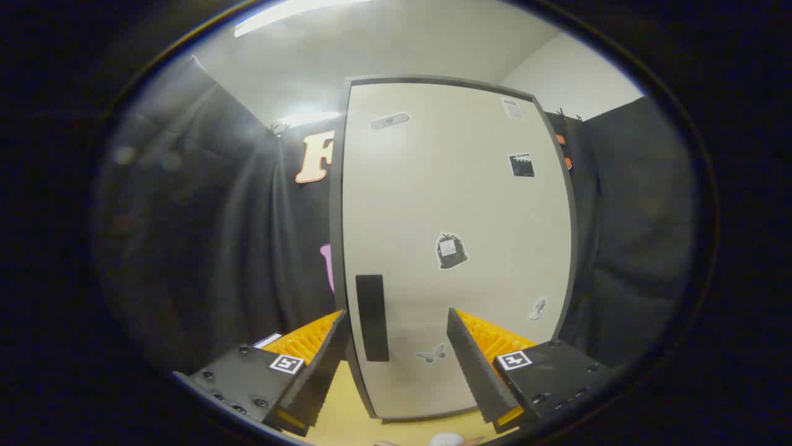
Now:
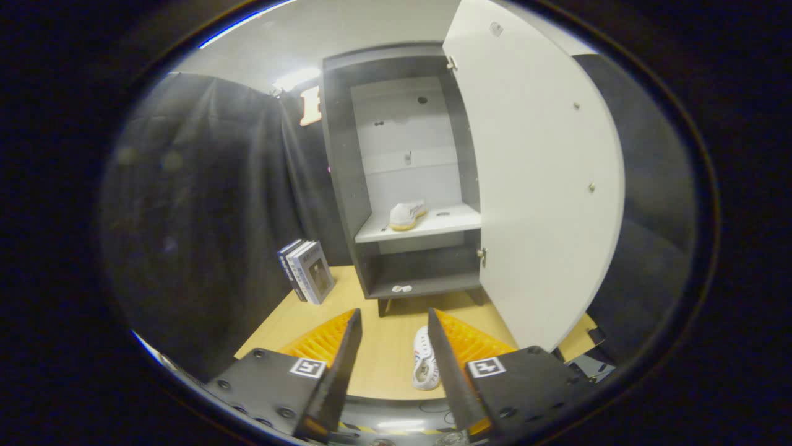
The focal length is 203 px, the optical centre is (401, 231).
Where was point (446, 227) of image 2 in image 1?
hidden
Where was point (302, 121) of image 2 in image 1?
[298, 177]
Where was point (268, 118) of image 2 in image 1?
[260, 160]
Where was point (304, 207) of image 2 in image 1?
[284, 285]
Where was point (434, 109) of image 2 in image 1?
hidden
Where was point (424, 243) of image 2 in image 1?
hidden
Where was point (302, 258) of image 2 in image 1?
hidden
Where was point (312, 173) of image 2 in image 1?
[299, 247]
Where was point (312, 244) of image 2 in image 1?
hidden
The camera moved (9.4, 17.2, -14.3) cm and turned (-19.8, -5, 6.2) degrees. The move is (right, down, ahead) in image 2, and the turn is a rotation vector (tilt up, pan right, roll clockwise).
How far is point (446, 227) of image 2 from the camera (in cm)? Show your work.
Same point in image 1: hidden, so can't triangulate
Depth by eye ≈ 48.3 cm
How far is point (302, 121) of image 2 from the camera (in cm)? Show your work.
Same point in image 1: (298, 177)
Lens distortion: too large to triangulate
Depth by eye ≈ 75.1 cm
